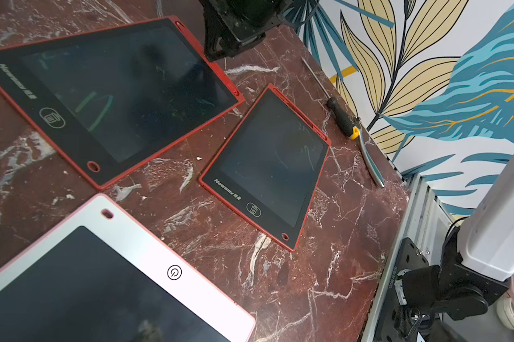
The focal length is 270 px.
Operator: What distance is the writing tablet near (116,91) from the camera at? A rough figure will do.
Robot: The depth is 286 millimetres.
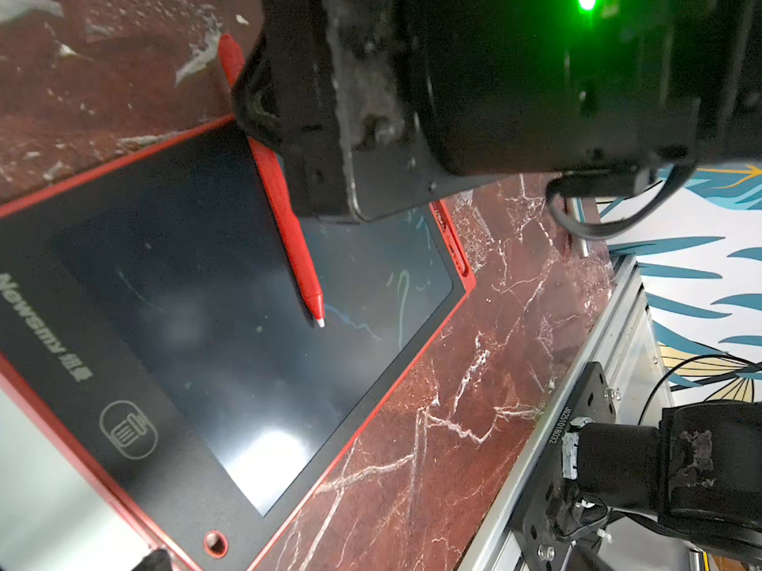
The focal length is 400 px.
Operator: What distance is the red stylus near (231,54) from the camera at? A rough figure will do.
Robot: The depth is 173 millimetres.
